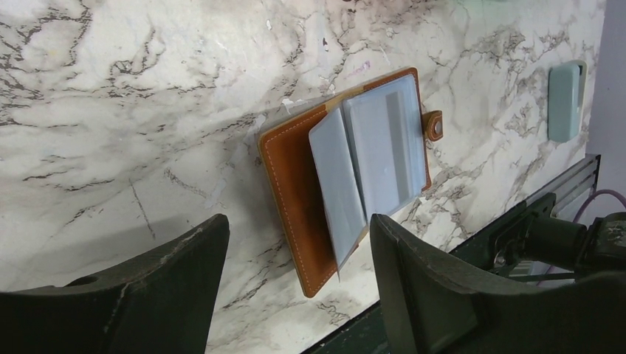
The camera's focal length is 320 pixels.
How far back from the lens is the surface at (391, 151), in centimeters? About 23.1 cm.
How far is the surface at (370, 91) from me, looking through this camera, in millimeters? Roughly 215 mm from the viewpoint.
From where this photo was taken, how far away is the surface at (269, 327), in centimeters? Roughly 20.9 cm from the viewpoint.
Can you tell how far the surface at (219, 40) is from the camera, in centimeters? 15.8 cm, roughly.
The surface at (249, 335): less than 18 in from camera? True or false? true
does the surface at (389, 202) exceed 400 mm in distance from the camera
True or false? false
